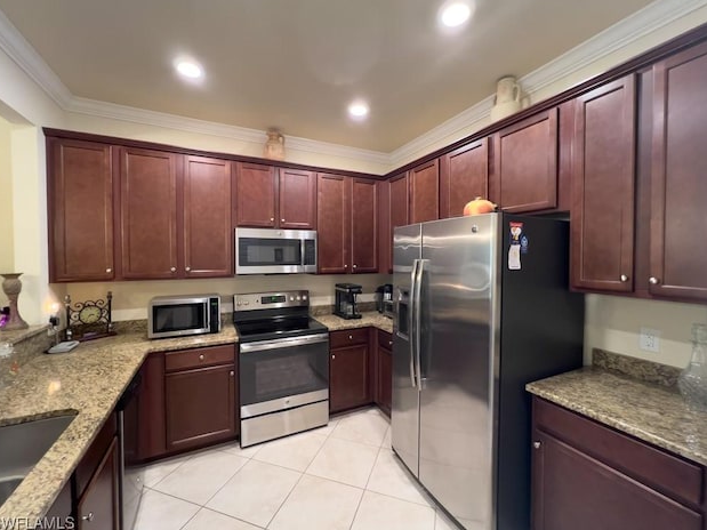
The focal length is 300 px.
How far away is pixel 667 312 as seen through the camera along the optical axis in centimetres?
154

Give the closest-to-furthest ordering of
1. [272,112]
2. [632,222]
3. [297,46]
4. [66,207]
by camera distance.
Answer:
1. [632,222]
2. [297,46]
3. [66,207]
4. [272,112]

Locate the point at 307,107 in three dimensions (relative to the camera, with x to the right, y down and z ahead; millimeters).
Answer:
(-392, -1355, 2572)

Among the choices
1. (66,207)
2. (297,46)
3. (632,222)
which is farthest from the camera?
(66,207)

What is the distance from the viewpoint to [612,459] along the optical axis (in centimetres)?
123

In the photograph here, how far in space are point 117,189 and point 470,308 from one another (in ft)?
8.70

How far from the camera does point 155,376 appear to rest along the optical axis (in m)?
2.16

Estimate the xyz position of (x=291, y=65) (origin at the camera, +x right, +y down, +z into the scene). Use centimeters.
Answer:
(-41, -134, 200)

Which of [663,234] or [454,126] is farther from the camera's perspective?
[454,126]

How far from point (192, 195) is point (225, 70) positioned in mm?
1009

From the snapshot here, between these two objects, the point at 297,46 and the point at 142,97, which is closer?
the point at 297,46

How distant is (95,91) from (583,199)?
3.41 m

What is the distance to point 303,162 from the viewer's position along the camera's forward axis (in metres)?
3.28

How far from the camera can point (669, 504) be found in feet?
3.53

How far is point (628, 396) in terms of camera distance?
4.64ft

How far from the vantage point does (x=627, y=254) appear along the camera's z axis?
1393mm

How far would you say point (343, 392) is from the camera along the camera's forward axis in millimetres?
2865

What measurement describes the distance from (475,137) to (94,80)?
279 cm

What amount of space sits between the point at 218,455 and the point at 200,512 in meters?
0.55

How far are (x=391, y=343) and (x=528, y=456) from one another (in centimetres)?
129

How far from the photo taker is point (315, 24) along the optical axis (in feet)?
5.42

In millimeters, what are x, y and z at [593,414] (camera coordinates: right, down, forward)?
(1025, 637, 1275)

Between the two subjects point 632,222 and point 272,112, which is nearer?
point 632,222
